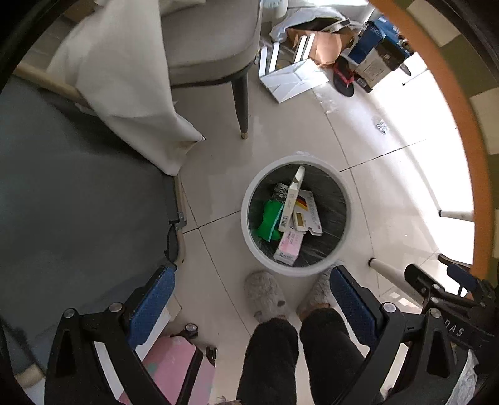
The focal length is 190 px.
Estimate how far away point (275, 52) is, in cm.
49.5
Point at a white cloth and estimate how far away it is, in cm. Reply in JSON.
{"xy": [134, 82], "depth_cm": 19.1}
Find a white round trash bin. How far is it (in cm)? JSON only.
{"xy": [319, 252], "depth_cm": 42.4}
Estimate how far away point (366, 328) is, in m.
0.063
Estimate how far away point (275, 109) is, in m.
0.625
